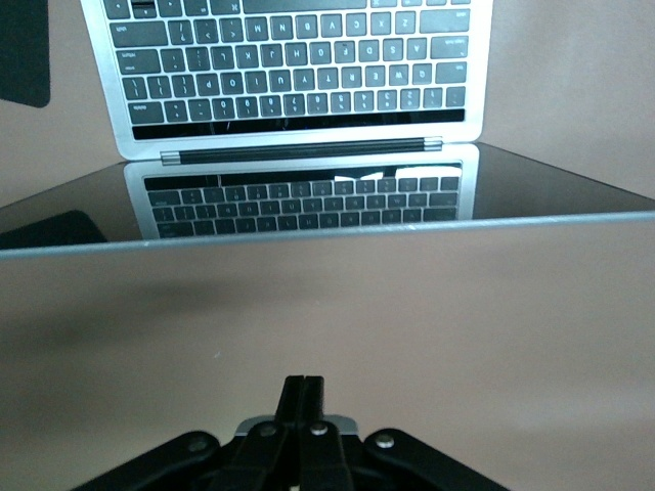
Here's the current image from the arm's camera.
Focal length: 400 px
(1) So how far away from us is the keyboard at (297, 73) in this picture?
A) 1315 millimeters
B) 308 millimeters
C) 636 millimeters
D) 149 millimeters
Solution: B
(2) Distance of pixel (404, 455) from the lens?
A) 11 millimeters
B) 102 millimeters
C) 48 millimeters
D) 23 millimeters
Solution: B
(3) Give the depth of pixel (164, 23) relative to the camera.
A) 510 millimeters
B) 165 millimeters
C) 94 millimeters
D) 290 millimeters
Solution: D
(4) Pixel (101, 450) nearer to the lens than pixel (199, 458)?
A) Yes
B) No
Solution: B
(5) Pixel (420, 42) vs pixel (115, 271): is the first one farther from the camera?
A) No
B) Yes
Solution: A
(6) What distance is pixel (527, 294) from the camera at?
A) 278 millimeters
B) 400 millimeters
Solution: B
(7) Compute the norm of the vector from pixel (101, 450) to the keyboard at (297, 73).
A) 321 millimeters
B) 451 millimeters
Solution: B
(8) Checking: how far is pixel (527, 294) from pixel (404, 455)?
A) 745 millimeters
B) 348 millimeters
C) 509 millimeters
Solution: B
